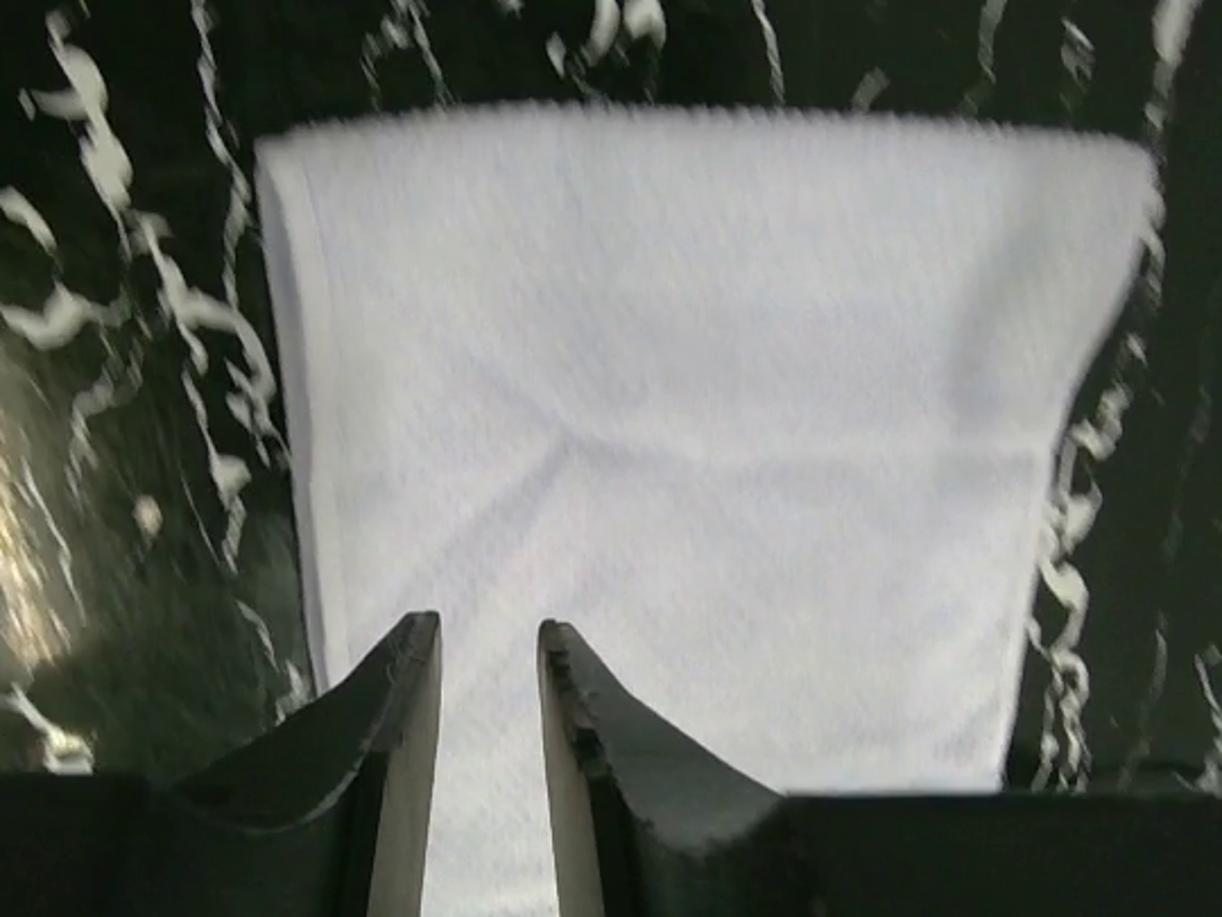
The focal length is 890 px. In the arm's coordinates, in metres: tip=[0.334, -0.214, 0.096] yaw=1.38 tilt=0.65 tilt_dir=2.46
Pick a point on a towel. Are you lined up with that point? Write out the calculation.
Towel: pixel (707, 388)
Going straight down, the gripper lands at: (383, 512)
Offset right in the image ~ 0.092 m
Offset up in the image ~ 0.027 m
Image right, in the arm's axes = (cos(yaw), sin(yaw)) = (cos(1.38), sin(1.38)) = (0.190, 0.982)
Image up, in the arm's axes = (-sin(yaw), cos(yaw)) = (-0.982, 0.190)
Move = offset right * image right + offset up * image up = 0.092 * (0.190, 0.982) + 0.027 * (-0.982, 0.190) = (-0.009, 0.095) m
Target = tip + move = (0.334, -0.214) + (-0.009, 0.095) = (0.325, -0.119) m
Distance to move = sqrt((-0.009)**2 + 0.095**2) = 0.095 m
Lined up (within 0.02 m)? 0.095 >= 0.02, so no
